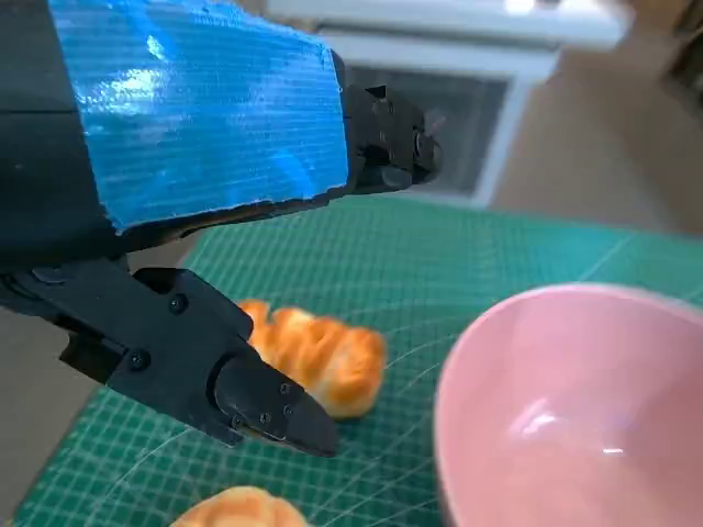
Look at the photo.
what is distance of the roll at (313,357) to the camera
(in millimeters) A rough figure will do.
267
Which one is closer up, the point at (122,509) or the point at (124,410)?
point at (122,509)
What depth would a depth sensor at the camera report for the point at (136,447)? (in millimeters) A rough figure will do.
256
